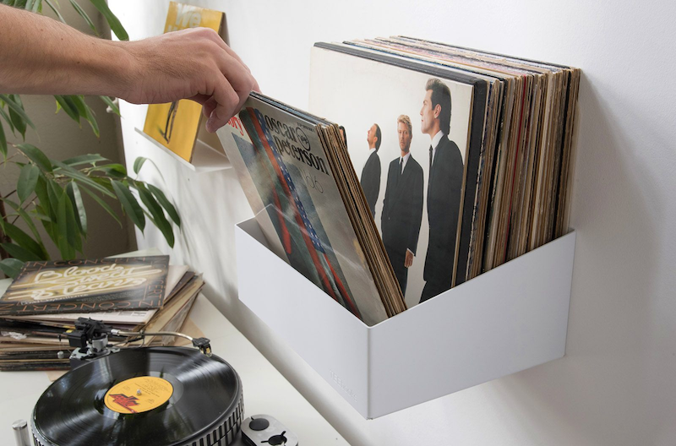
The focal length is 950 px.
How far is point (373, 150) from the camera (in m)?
1.173
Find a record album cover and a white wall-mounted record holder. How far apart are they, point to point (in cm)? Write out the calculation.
Record album cover: at (301, 201), depth ≈ 106.0 cm
White wall-mounted record holder: at (420, 333), depth ≈ 99.3 cm
Difference in the image plane ≈ 18.9 cm
Depth difference = 106.0 − 99.3 = 6.7 cm
Straight-line distance = √(difference in the image plane² + depth difference²) = √(18.9² + 6.7²) = 20.1 cm
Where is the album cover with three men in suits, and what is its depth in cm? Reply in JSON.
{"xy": [403, 153], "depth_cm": 110.9}
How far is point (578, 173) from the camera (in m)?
1.036
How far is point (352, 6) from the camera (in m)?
1.343
